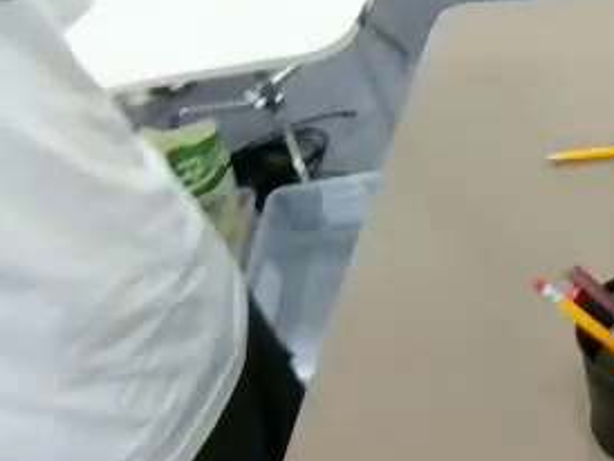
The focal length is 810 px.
How far off is the spot at x=606, y=262 from whoever took this picture (cm)? No need to be exact. -> ~59 cm
How far off is the spot at x=261, y=238 from whoever took this picture (cm)? No need to be exact. -> ~203 cm
How far off is the spot at x=523, y=81 from whoever took this picture (cm)? No need to be exact. -> ~78 cm
How far off is the spot at x=296, y=126 from whoever took this picture (cm)? No need to be exact. -> ~254 cm
How far off is the spot at x=559, y=433 from whoever took this picture (cm)? No need to be exact. -> ~50 cm
